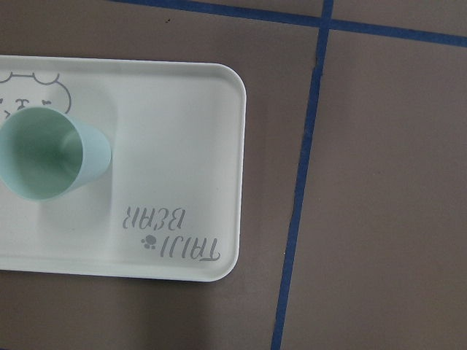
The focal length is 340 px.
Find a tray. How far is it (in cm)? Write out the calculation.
Position in the image: (159, 218)
Edges: (115, 275), (123, 60)
Apparent span = √((123 − 115)² + (275 − 60)²) = 215 px
Actual span ≈ 22.5 cm
Depth = focal length × actual span ÷ apparent span = 340 × 22.5 ÷ 215 = 35.6 cm
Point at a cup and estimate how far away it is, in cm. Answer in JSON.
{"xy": [52, 152], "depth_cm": 34.2}
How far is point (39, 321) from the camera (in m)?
0.369
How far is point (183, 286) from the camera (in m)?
0.363
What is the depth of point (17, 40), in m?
0.348
